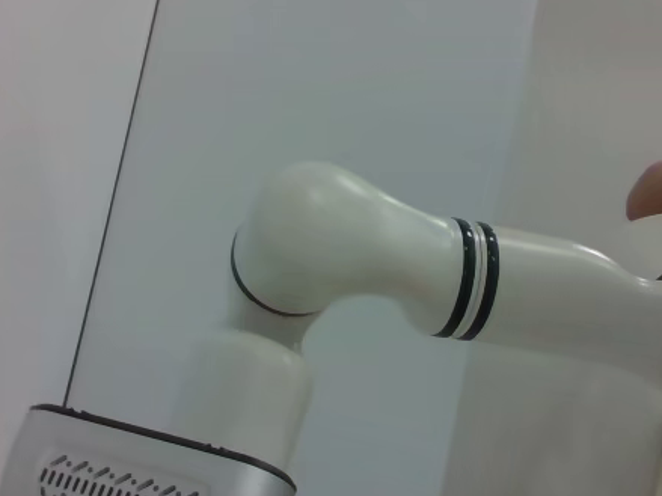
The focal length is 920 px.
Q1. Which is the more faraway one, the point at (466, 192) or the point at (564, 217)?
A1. the point at (564, 217)

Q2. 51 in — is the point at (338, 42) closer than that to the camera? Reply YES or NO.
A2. YES

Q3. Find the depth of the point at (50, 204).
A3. 33.3 in

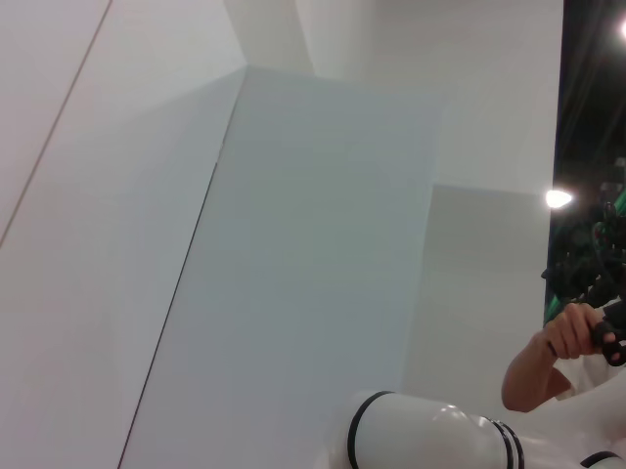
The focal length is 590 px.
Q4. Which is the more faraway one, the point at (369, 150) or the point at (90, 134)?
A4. the point at (369, 150)

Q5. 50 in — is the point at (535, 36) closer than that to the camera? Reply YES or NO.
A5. NO

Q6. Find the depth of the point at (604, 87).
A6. 145.3 in

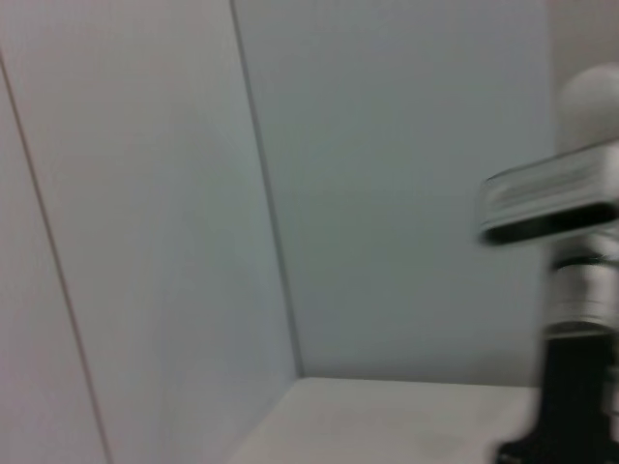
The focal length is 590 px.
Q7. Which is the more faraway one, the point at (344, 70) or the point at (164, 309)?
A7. the point at (344, 70)

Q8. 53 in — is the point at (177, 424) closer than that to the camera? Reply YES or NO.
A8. YES

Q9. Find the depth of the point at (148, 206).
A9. 23.7 in

